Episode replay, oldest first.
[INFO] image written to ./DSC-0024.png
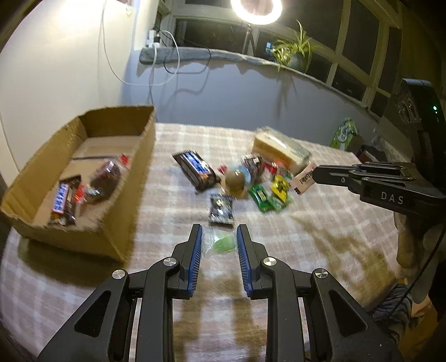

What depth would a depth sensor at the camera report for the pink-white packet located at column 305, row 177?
7.2 in.
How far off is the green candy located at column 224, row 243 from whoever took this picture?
4.6 in.
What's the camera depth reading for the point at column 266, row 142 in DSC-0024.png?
11.6 in.
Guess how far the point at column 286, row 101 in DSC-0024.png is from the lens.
28.1 in.
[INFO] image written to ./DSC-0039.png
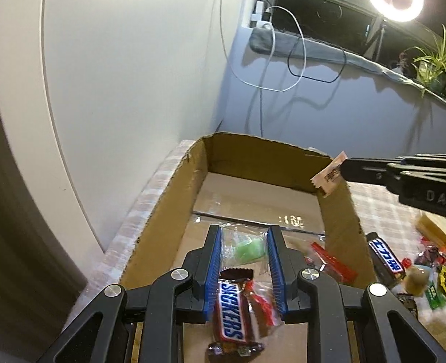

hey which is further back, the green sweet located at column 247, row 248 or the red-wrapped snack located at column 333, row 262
The red-wrapped snack.
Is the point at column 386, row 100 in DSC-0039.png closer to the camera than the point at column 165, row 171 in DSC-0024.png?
No.
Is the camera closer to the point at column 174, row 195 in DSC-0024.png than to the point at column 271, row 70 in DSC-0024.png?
Yes.
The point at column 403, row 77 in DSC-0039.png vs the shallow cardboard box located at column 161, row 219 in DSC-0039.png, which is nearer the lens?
The shallow cardboard box located at column 161, row 219 in DSC-0039.png.
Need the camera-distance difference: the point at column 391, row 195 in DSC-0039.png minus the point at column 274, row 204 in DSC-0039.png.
1.7 in.
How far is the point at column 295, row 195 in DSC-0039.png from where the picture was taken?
11.1 in.
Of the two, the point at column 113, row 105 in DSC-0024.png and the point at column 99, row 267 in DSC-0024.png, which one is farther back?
The point at column 113, row 105 in DSC-0024.png.
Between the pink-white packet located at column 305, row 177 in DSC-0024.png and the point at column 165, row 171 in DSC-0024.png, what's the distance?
7.3 in.
